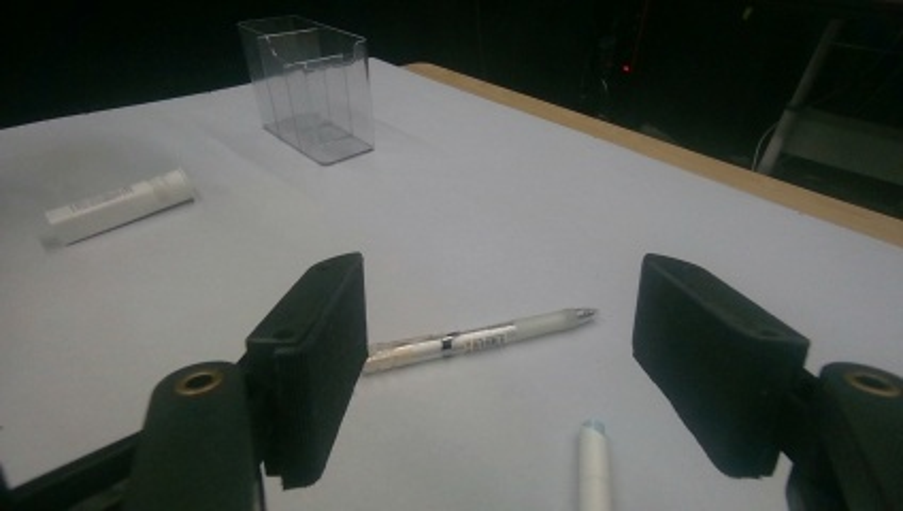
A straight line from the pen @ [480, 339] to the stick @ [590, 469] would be 8.7 cm long.
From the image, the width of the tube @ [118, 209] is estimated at 2.4 cm.
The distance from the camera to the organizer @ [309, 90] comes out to 39.5 cm.
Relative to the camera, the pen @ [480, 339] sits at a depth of 25.3 cm.
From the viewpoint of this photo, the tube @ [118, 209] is 33.0 cm away.
